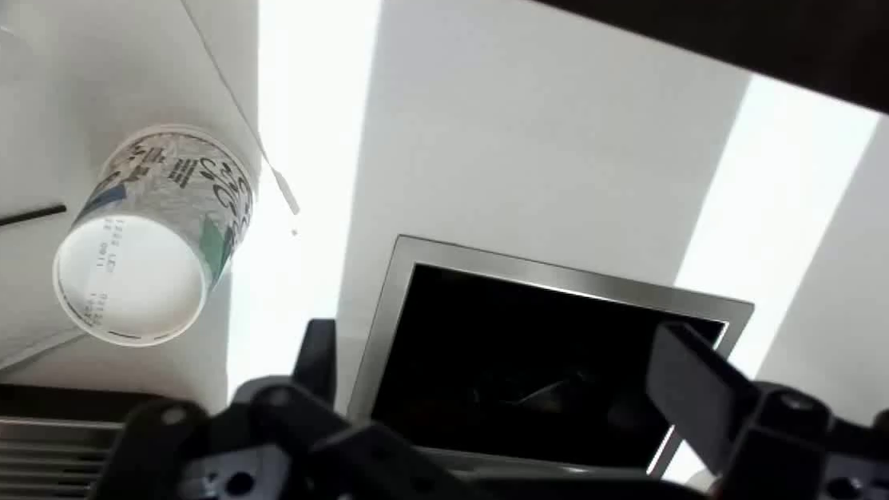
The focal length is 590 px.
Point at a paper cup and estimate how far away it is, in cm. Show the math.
Pixel: (163, 221)
Endpoints: (89, 199), (220, 274)
Size in the image = √((220 - 89)² + (274 - 199)²) = 151 px
True size ≈ 6.3 cm
Depth = focal length · true size / size in the image = 590 · 6.3 / 151 = 24.6 cm
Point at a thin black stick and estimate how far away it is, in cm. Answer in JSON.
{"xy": [56, 209], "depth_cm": 34.9}
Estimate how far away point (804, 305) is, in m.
0.456
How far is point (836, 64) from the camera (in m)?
0.373
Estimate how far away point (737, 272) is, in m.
0.435
